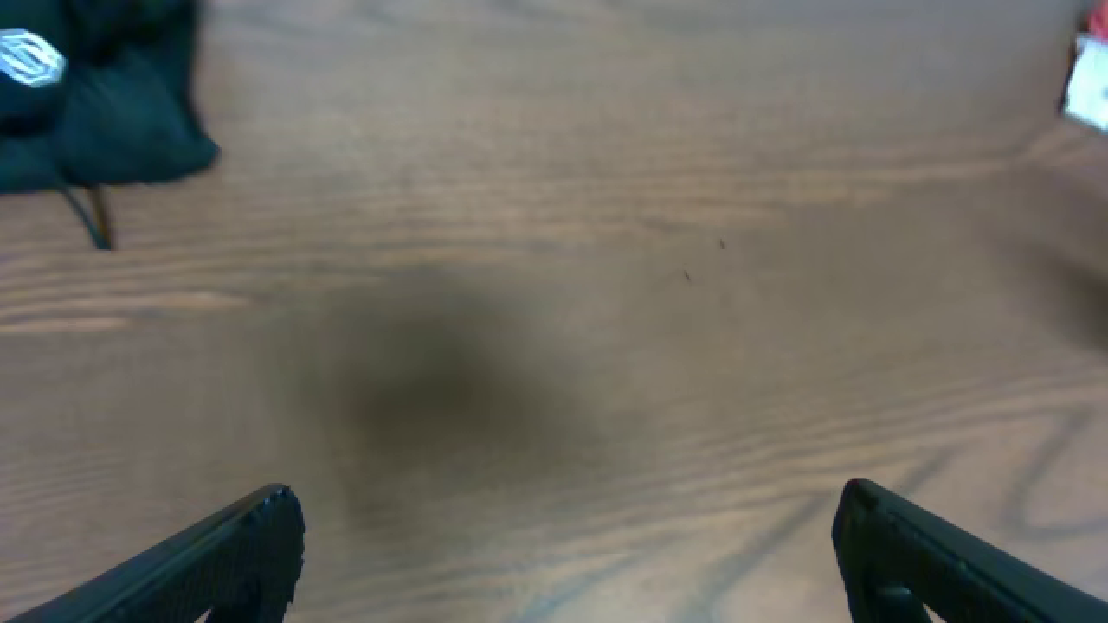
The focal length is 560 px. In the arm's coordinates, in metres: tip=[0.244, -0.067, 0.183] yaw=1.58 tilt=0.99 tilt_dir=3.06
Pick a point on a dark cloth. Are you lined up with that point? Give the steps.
Dark cloth: pixel (101, 127)
Going straight down, the gripper lands at: (499, 590)
Offset right in the picture ≈ -0.231 m
Offset up in the picture ≈ 0.218 m
Picture right, in the arm's axes = (cos(yaw), sin(yaw)) = (cos(1.58), sin(1.58)) = (-0.009, 1.000)
Picture up, in the arm's axes = (-sin(yaw), cos(yaw)) = (-1.000, -0.009)
Move = offset right · picture right + offset up · picture up = -0.231 · (-0.009, 1.000) + 0.218 · (-1.000, -0.009) = (-0.216, -0.233) m
Goal = tip + move = (0.244, -0.067) + (-0.216, -0.233) = (0.028, -0.300) m
Length of the move = √((-0.216)² + (-0.233)²) = 0.318 m
Lined up (within 0.02 m)? 0.318 ≥ 0.02, so no
